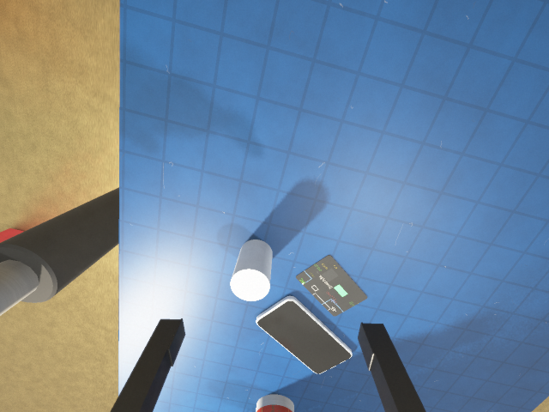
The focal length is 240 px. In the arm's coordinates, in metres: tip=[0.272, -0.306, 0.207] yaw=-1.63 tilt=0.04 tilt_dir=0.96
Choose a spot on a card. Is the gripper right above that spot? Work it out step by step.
Card: at (331, 286)
Where the gripper would land: (278, 208)
Offset right in the image ≈ 0.071 m
Offset up in the image ≈ -0.105 m
Image right, in the arm's axes = (cos(yaw), sin(yaw)) = (cos(-1.63), sin(-1.63)) = (-0.059, -0.998)
Image up, in the arm's axes = (-sin(yaw), cos(yaw)) = (0.998, -0.059)
Move = offset right × image right + offset up × image up = 0.071 × (-0.059, -0.998) + (-0.105) × (0.998, -0.059) = (-0.109, -0.065) m
Goal = tip + move = (0.272, -0.306) + (-0.109, -0.065) = (0.163, -0.371) m
Distance to move = √((-0.109)² + (-0.065)²) = 0.127 m
Lined up (within 0.02 m)? 0.127 ≥ 0.02, so no
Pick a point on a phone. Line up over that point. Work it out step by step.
Phone: at (304, 335)
Where the gripper would land: (278, 208)
Offset right in the image ≈ 0.041 m
Offset up in the image ≈ -0.185 m
Image right, in the arm's axes = (cos(yaw), sin(yaw)) = (cos(-1.63), sin(-1.63)) = (-0.059, -0.998)
Image up, in the arm's axes = (-sin(yaw), cos(yaw)) = (0.998, -0.059)
Move = offset right × image right + offset up × image up = 0.041 × (-0.059, -0.998) + (-0.185) × (0.998, -0.059) = (-0.187, -0.030) m
Goal = tip + move = (0.272, -0.306) + (-0.187, -0.030) = (0.085, -0.336) m
Distance to move = √((-0.187)² + (-0.030)²) = 0.189 m
Lined up before the move (within 0.02 m)? 0.189 ≥ 0.02, so no
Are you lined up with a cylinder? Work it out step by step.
Cylinder: at (252, 271)
Where the gripper would land: (278, 208)
Offset right in the image ≈ -0.022 m
Offset up in the image ≈ -0.044 m
Image right, in the arm's axes = (cos(yaw), sin(yaw)) = (cos(-1.63), sin(-1.63)) = (-0.059, -0.998)
Image up, in the arm's axes = (-sin(yaw), cos(yaw)) = (0.998, -0.059)
Move = offset right × image right + offset up × image up = -0.022 × (-0.059, -0.998) + (-0.044) × (0.998, -0.059) = (-0.043, 0.025) m
Goal = tip + move = (0.272, -0.306) + (-0.043, 0.025) = (0.229, -0.281) m
Distance to move = √((-0.043)² + 0.025²) = 0.050 m
Lined up (within 0.02 m)? 0.050 ≥ 0.02, so no
